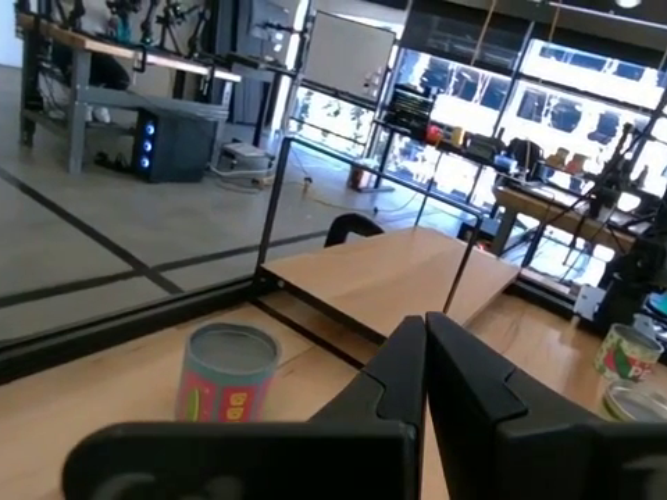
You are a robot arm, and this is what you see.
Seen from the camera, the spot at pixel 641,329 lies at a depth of 638 mm.
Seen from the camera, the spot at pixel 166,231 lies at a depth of 2738 mm.
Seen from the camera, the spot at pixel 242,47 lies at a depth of 4167 mm.
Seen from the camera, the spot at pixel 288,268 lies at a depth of 488 mm.
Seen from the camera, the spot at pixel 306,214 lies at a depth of 3711 mm.
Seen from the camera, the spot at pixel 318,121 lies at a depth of 4546 mm.
